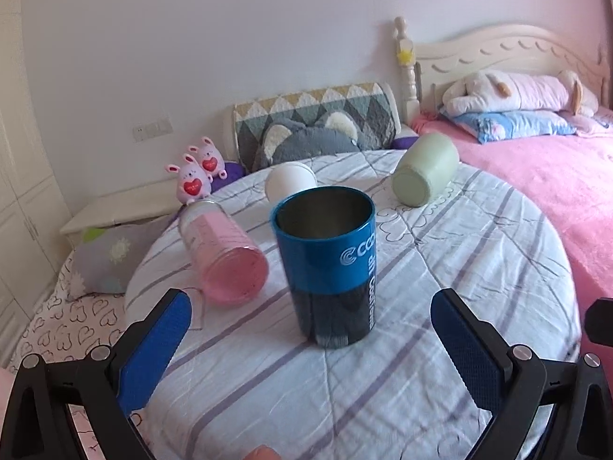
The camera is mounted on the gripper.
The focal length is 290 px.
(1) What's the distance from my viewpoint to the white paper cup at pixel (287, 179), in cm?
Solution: 36.0
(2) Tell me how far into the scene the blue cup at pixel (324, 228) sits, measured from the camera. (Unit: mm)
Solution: 210
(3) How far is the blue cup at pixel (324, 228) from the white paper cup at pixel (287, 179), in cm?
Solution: 16.3
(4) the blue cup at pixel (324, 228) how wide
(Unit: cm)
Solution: 5.7
